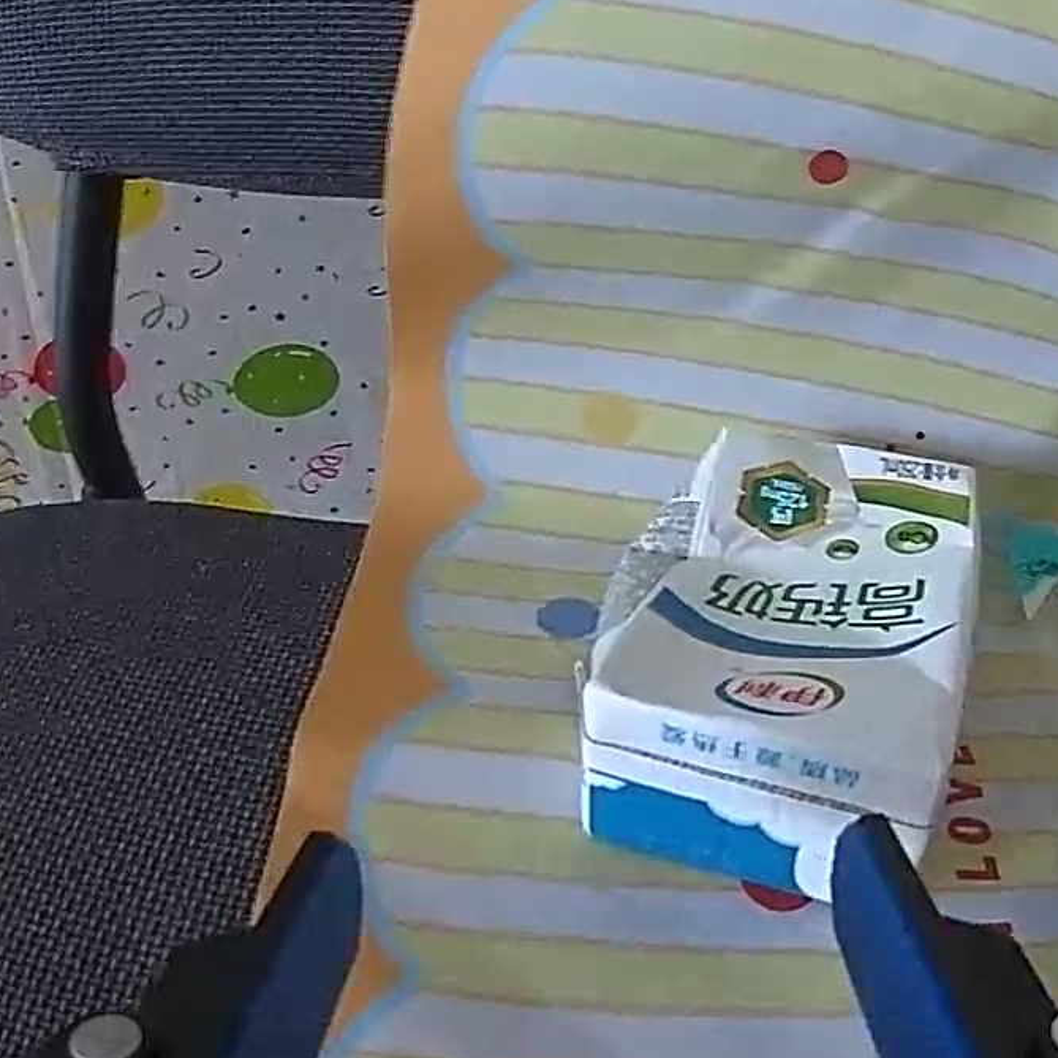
* **the white milk carton - width:** 7 cm
